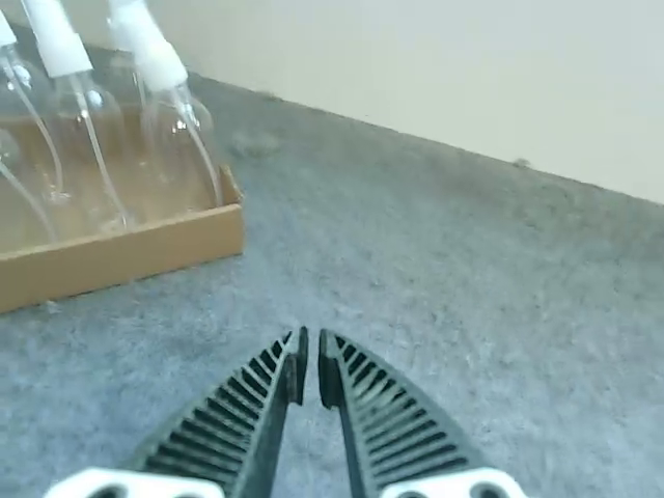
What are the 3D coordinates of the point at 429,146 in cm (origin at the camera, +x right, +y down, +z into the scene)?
(8.3, -10.1, 46.0)

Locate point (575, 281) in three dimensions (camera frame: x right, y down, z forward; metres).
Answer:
(0.167, 0.023, 0.340)

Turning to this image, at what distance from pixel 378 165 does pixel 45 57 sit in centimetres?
26.3

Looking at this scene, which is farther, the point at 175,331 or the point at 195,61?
the point at 195,61

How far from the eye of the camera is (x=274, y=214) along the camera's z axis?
0.361 metres

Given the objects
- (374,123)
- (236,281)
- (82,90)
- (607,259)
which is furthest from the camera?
(374,123)

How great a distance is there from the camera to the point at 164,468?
0.261ft

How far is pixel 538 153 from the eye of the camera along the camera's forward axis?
1.389 feet

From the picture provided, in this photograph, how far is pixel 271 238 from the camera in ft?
1.118

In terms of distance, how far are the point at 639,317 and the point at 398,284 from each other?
166 mm

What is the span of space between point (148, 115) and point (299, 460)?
20.4cm

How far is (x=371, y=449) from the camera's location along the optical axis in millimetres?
86

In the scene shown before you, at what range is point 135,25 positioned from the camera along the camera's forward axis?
9.29 inches

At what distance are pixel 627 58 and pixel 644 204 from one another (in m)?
0.135

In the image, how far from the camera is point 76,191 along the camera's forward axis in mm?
352

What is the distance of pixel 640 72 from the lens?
0.355 metres

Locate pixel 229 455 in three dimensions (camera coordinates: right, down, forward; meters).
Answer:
(-0.021, 0.037, 0.084)

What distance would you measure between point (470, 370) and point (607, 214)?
0.225 meters

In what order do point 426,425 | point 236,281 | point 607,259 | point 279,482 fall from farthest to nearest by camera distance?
point 607,259
point 236,281
point 279,482
point 426,425

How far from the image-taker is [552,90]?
38.8 centimetres

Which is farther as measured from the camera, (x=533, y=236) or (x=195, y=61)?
(x=195, y=61)

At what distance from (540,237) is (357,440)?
32.8cm

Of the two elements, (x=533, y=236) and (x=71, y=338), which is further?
(x=533, y=236)
